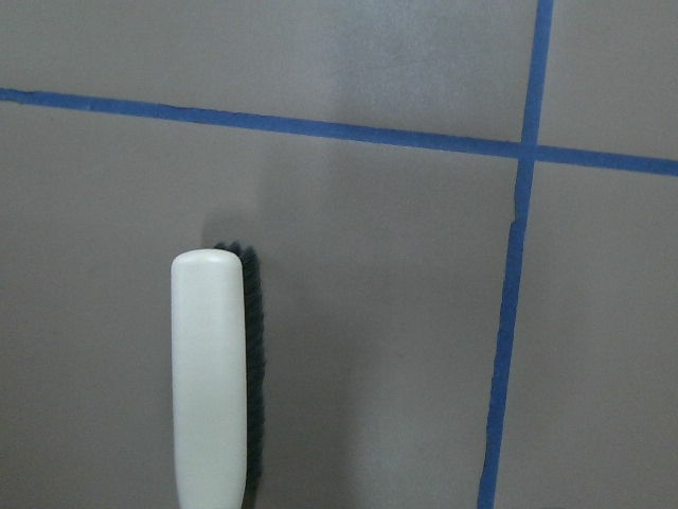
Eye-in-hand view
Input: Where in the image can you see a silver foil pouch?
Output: no silver foil pouch visible
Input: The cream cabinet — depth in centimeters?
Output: not visible
Input: Where in the image do you see a brush, and how far from the camera (in centimeters)?
Output: x=211, y=370, 27.4 cm
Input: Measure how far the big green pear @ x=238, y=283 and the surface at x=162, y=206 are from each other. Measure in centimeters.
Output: can't see any big green pear
